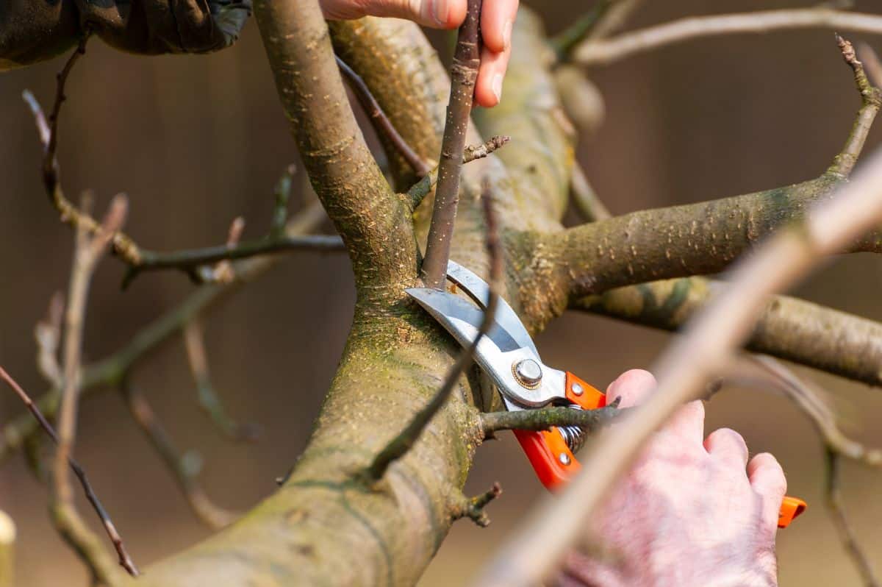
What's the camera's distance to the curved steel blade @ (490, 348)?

About 61 cm

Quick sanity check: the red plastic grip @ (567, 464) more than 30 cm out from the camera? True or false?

True

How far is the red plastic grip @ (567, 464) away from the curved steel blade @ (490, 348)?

About 6 cm

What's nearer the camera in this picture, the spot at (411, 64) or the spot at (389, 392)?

The spot at (389, 392)

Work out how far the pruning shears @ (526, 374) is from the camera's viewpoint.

About 61 cm

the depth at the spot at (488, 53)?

About 60 cm

